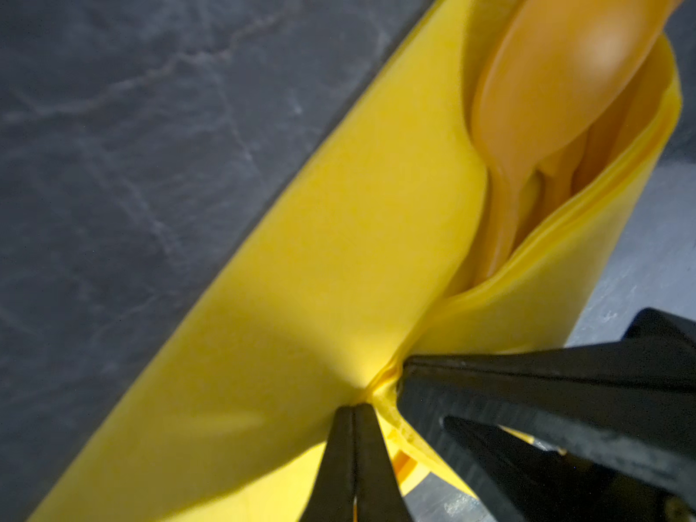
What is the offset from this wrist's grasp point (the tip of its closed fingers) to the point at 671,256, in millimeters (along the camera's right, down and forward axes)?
(223, -52, 106)

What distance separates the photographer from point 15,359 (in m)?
0.049

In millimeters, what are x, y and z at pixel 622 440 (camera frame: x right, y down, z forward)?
(59, 36, 63)

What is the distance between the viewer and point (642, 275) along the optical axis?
0.615ft

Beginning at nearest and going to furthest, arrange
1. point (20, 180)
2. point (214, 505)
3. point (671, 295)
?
point (20, 180) < point (214, 505) < point (671, 295)

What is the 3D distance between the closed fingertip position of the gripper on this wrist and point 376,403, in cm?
1.2

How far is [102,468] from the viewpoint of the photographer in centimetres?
6.3

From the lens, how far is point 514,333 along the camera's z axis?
0.314ft

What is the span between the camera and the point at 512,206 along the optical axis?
0.079m

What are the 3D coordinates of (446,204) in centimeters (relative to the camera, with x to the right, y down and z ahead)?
(2.5, -1.4, 7.5)

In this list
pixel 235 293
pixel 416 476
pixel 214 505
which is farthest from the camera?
pixel 416 476

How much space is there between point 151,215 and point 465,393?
0.276ft

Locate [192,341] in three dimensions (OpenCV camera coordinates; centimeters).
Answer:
(-3.2, 1.5, 6.1)

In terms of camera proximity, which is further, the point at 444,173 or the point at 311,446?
the point at 311,446

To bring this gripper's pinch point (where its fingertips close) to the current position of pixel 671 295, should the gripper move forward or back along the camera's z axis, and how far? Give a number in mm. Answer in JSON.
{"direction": "forward", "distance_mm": 153}

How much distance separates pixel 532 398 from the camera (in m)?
0.075

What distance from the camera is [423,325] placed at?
0.302 feet

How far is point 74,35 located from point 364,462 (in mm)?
87

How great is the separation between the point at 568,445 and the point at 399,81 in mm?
86

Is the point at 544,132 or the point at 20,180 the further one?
the point at 544,132

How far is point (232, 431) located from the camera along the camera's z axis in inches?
2.94

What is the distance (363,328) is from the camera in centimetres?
8.1

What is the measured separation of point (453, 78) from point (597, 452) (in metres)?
0.084

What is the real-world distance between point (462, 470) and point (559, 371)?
1.55 inches

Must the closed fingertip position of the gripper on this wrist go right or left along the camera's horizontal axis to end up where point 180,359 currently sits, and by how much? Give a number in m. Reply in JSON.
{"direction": "left", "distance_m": 0.034}

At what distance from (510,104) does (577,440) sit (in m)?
0.074

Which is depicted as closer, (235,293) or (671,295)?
(235,293)
